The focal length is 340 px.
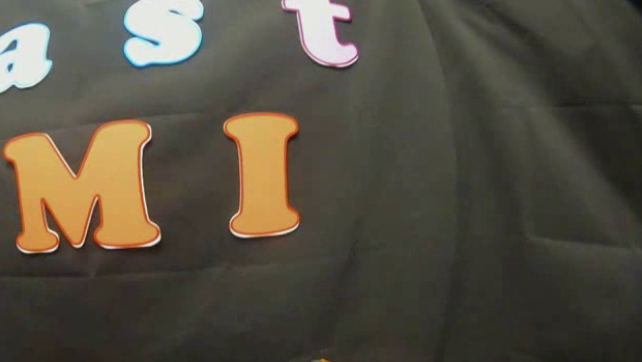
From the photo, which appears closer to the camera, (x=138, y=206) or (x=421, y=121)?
(x=138, y=206)

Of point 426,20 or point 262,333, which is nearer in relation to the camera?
point 262,333

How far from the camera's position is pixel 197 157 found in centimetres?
73.7

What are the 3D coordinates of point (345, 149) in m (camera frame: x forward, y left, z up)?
(0.862, -0.064, 0.091)

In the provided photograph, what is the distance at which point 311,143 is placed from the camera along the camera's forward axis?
83.2 cm

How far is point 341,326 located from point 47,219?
83.7cm

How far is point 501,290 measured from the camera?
790 millimetres

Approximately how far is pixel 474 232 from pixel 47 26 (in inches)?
52.27

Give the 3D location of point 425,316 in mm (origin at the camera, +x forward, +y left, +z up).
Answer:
(914, -337, -438)

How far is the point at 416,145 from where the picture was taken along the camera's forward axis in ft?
3.017

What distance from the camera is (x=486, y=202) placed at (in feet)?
2.806

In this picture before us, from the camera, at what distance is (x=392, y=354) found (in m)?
0.894

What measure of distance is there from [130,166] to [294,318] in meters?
0.597

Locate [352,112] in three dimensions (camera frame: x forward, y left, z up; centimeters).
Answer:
(87.4, -8.9, 20.5)

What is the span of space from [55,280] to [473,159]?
1163 millimetres

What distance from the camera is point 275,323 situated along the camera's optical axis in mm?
790

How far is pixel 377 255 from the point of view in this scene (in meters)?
0.879

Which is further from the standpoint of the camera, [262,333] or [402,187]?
[402,187]

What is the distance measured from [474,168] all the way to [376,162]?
11.36 inches

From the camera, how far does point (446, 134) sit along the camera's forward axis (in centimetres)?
95.2

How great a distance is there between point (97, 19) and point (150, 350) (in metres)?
1.025
